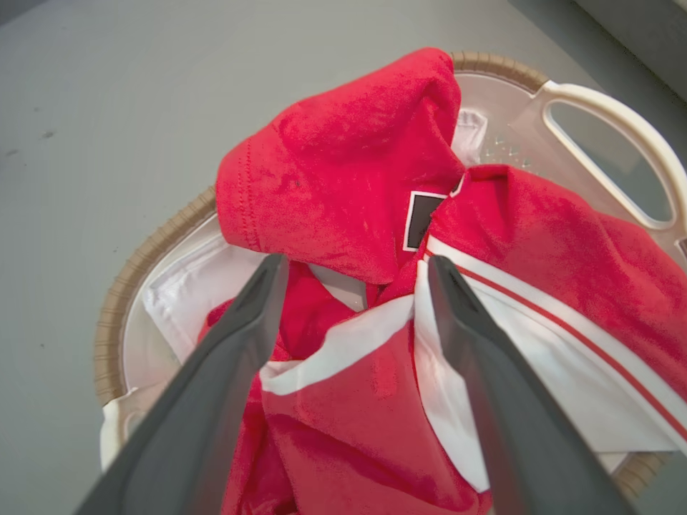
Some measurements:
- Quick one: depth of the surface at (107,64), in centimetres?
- It's about 37.8 centimetres away.
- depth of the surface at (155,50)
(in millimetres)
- Around 382 millimetres.
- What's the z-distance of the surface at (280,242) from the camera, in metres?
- Roughly 0.192 metres from the viewpoint.
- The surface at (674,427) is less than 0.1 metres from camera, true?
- No
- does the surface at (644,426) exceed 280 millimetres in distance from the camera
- No
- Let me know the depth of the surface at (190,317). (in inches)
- Estimated at 8.0 inches.
